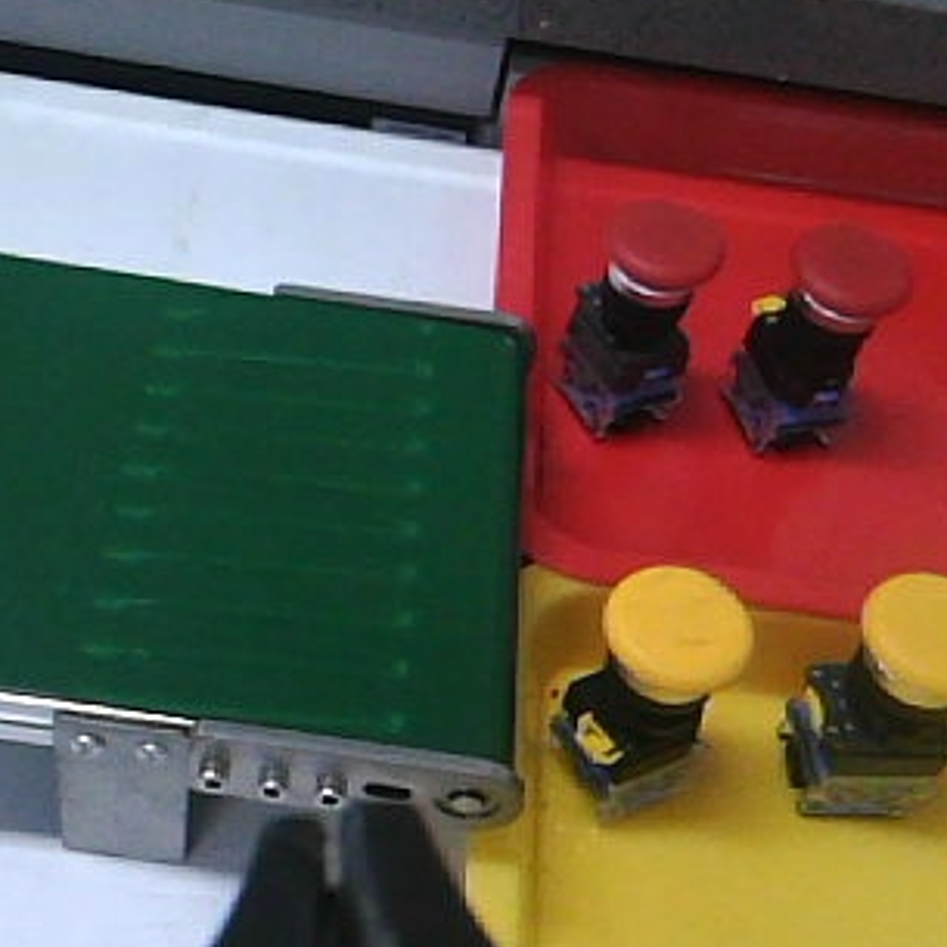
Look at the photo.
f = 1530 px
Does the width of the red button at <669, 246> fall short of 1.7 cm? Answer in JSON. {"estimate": false}
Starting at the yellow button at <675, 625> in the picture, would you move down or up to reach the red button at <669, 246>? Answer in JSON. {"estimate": "up"}
